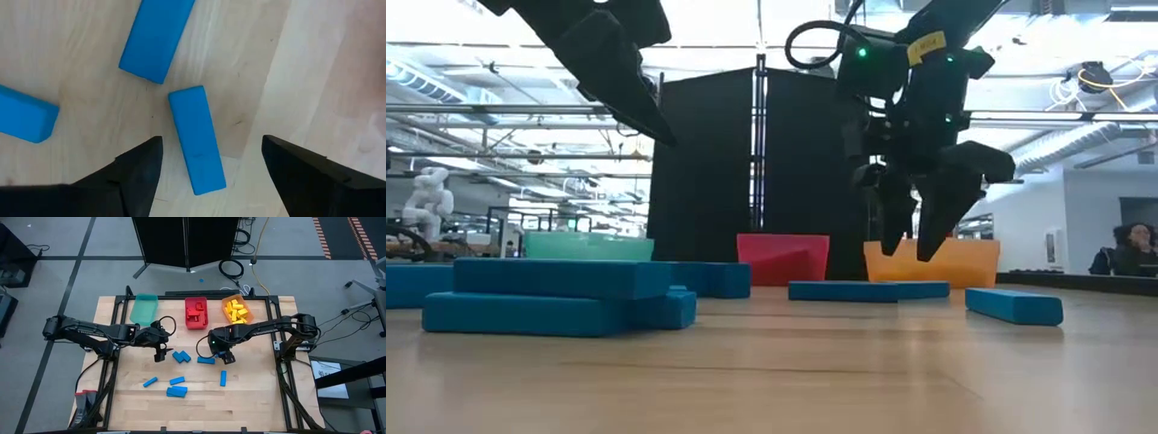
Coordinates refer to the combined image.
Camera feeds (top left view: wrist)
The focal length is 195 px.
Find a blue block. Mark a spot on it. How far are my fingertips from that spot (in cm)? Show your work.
Where the fingertips would meet: at (213, 142), depth ≈ 10.9 cm
Blue block: at (197, 140), depth ≈ 12.9 cm
Forward = object depth - fingertip depth = 12.9 - 10.9 = 2.0 cm
Right of the fingertips ≈ -0.9 cm
Down from the fingertips ≈ 0.2 cm
Straight-line distance = √(forward² + right² + down²) = √(2.0² + (-0.9)² + 0.2²) = 2.2 cm
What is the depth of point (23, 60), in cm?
12.5
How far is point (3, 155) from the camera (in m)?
0.133
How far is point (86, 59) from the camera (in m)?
0.129
